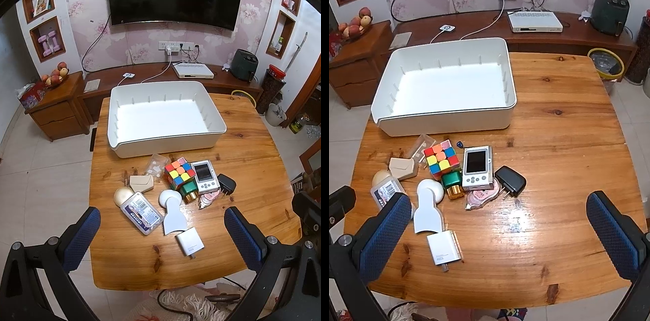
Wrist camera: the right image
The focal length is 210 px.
The camera depth at the white adapter @ (443, 248) is 30cm.
Taking its longest dimension, the black charger @ (511, 180) measures about 6cm.
The camera depth at the colour cube @ (441, 158) is 36cm.
For the black charger @ (511, 180), the width is 4cm.
Of the empty white bin @ (445, 90) and the white scraper @ (428, 209), the more distant from the viewpoint is the empty white bin.
The camera sees the black charger @ (511, 180) at a depth of 37cm.
